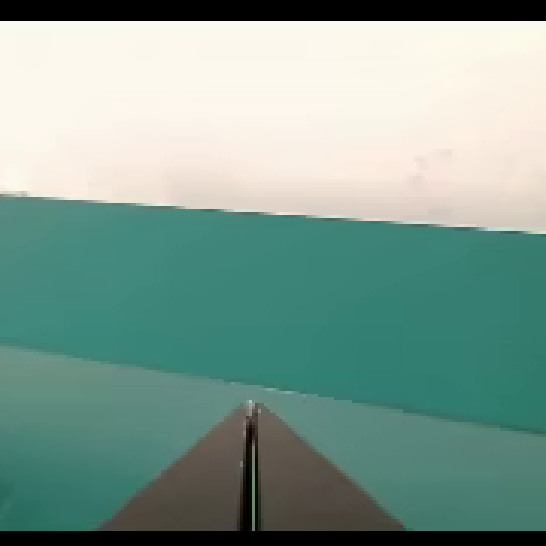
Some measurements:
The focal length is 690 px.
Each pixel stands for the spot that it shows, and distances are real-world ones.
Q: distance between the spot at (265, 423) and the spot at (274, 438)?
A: 1.0cm
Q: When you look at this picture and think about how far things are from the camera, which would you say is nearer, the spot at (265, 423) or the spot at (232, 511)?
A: the spot at (232, 511)
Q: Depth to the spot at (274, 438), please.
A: 14.1cm
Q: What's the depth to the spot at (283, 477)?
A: 12.2cm
